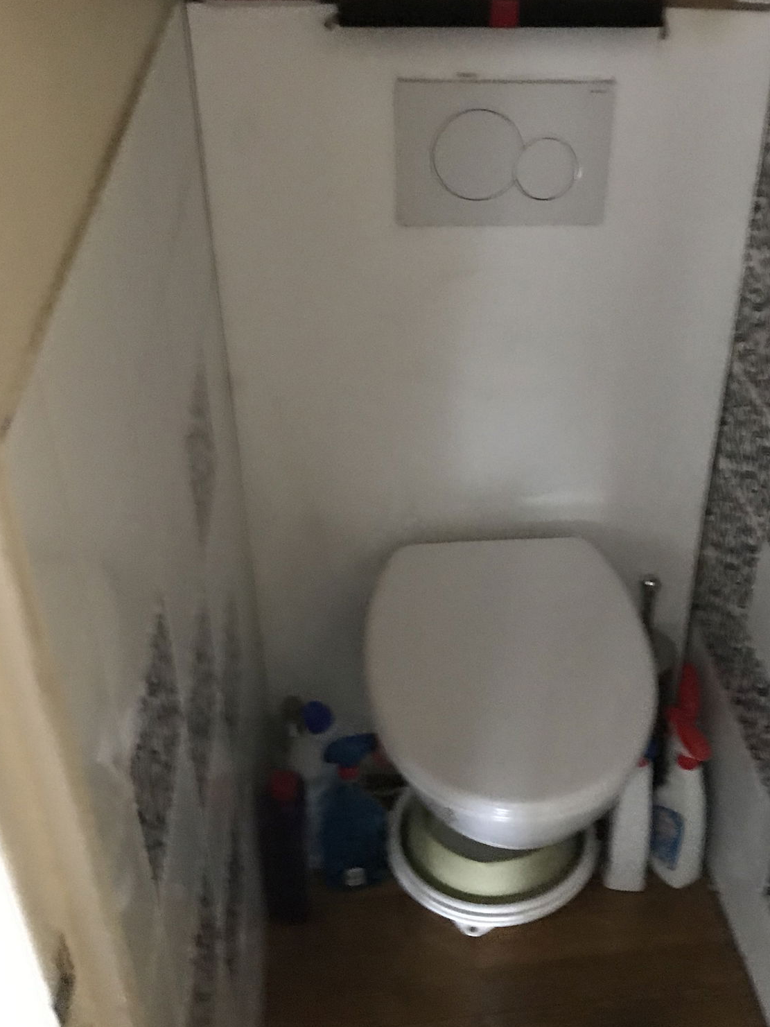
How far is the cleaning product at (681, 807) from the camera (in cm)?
176.3
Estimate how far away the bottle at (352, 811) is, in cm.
170.9
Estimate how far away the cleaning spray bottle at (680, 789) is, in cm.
176.3
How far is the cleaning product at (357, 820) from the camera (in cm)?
170.9
